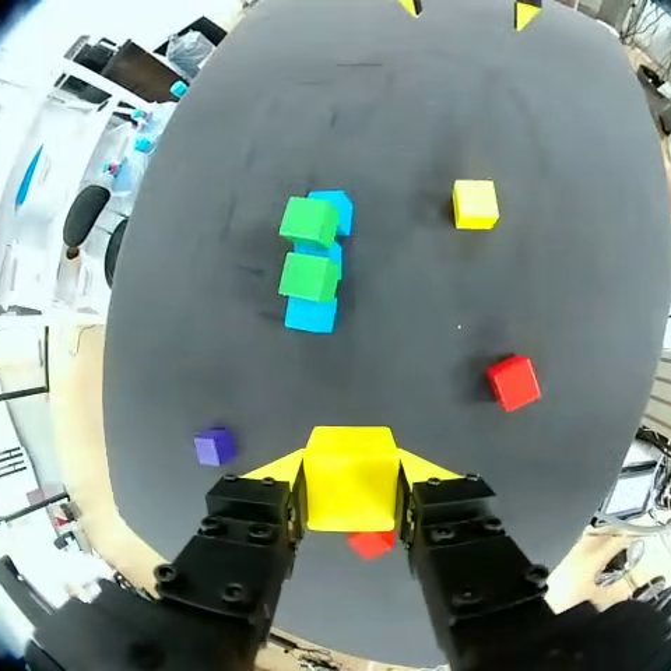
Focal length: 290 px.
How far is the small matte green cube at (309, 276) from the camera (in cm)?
18.9
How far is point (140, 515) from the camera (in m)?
0.36
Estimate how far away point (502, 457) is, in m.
0.21
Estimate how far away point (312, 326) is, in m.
0.22
